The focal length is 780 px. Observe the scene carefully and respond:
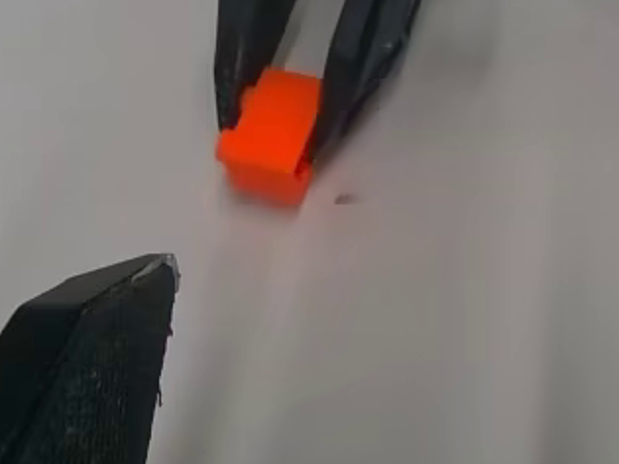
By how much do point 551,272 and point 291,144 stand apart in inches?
2.84

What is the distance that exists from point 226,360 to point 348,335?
0.030m

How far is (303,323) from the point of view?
0.193m

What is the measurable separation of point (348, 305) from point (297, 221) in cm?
2.9

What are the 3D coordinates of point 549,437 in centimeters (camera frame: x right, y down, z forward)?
(5.3, 4.6, 17.0)

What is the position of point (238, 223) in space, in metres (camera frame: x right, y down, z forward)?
(-0.018, -0.002, 0.211)

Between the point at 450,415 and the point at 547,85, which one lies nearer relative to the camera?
the point at 450,415

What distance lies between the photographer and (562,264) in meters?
0.191

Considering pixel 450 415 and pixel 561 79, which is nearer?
pixel 450 415

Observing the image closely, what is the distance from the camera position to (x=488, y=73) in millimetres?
226

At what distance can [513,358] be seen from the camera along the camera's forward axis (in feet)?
0.593

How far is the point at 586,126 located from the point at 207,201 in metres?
0.107

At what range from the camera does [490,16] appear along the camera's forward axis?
0.237 metres

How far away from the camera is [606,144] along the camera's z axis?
0.682ft

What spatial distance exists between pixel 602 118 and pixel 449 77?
46mm

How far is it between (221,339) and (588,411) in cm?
8.8

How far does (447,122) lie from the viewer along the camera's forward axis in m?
0.218

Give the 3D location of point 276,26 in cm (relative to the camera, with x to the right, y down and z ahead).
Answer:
(-0.9, -5.6, 21.2)

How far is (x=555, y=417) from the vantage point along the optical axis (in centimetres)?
17.2

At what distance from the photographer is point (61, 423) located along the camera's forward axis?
7.1cm
